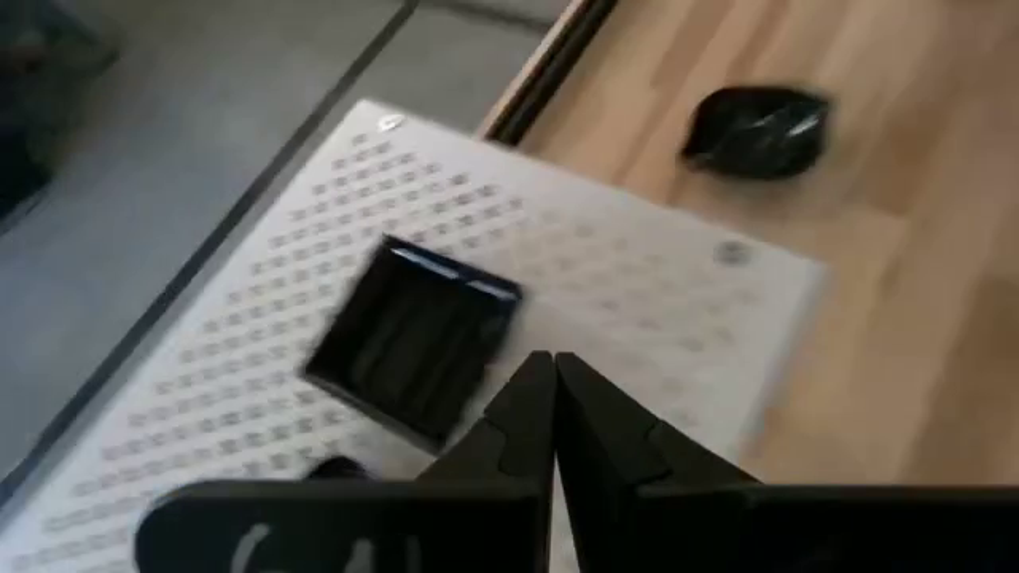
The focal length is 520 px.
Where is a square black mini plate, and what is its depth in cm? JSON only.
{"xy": [417, 333], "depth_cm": 18.9}
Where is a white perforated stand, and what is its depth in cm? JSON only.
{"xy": [669, 319], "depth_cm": 18.0}
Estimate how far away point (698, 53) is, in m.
0.43
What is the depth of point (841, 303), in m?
0.32
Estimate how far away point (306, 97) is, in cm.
184.8
